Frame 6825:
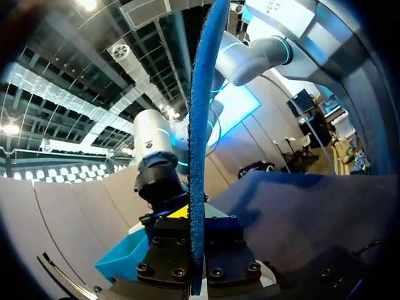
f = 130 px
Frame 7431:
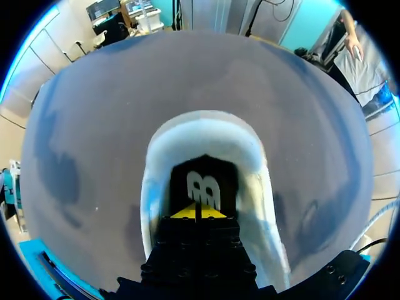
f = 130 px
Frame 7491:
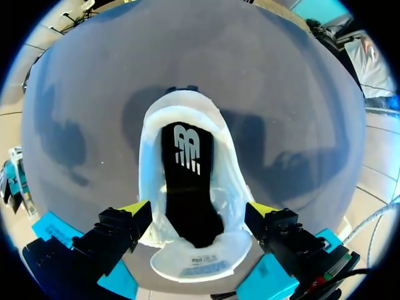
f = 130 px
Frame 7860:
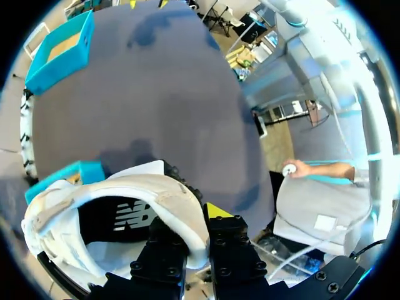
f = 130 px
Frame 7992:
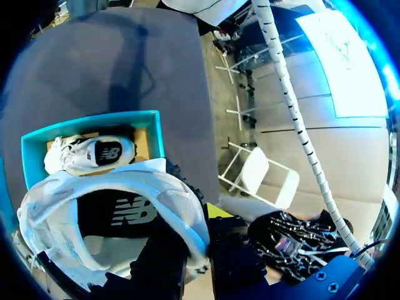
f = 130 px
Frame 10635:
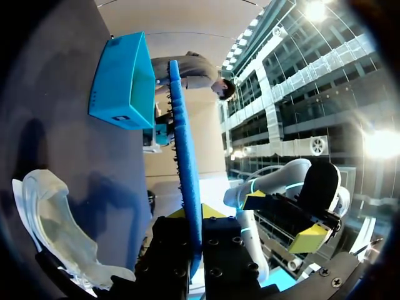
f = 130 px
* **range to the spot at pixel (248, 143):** 6.5 m
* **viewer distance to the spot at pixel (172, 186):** 2.3 m
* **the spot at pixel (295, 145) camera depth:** 3.7 m
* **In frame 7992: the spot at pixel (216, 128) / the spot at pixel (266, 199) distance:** 1.1 m
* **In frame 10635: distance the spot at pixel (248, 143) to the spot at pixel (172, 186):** 5.3 m
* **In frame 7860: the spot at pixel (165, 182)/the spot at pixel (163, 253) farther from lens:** the spot at pixel (165, 182)
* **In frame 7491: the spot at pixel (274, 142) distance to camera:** 0.2 m
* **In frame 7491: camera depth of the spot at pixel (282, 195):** 0.2 m
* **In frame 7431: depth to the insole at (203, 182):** 0.1 m
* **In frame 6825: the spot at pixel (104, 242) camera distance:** 1.2 m
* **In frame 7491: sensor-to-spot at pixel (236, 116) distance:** 0.2 m
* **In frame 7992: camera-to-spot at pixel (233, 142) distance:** 1.6 m
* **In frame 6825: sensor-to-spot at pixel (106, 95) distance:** 3.6 m
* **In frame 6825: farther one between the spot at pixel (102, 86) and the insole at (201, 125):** the spot at pixel (102, 86)
